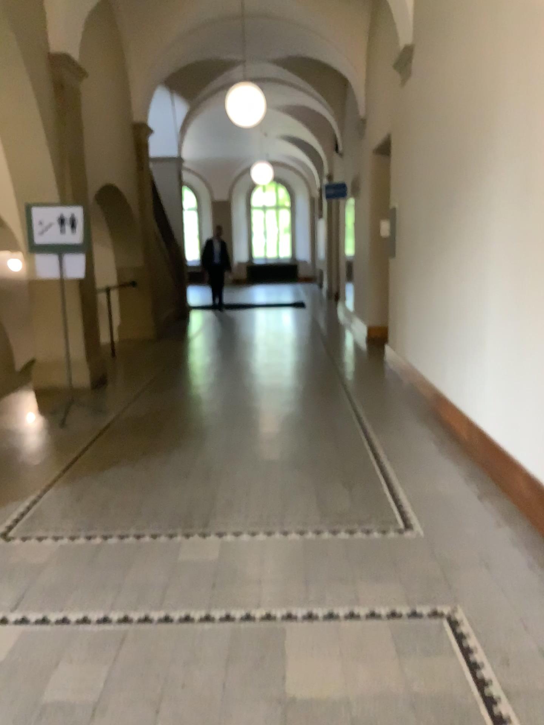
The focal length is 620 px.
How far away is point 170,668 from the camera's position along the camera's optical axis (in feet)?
7.10

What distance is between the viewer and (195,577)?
2.77 meters

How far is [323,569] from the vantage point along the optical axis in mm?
2834

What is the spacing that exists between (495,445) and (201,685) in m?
2.34

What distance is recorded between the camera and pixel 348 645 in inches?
89.7

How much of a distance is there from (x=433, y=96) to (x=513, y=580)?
12.5 ft

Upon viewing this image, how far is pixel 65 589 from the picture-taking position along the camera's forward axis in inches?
106

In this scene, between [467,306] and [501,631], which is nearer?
[501,631]

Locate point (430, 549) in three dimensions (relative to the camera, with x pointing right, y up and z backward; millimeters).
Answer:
(786, -959, -3027)

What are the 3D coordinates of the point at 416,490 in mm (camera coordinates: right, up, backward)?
(894, -831, -3777)

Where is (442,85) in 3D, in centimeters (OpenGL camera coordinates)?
(131, 206, -472)

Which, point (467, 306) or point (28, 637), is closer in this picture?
point (28, 637)

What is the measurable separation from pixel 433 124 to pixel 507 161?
1708 millimetres

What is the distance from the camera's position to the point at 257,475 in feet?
13.3

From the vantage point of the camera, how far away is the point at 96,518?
11.2ft

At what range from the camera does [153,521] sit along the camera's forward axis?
11.1 feet

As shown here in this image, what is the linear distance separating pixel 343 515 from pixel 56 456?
222 cm

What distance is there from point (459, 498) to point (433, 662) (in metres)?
1.58

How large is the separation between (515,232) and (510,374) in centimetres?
80

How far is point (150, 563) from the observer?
114 inches
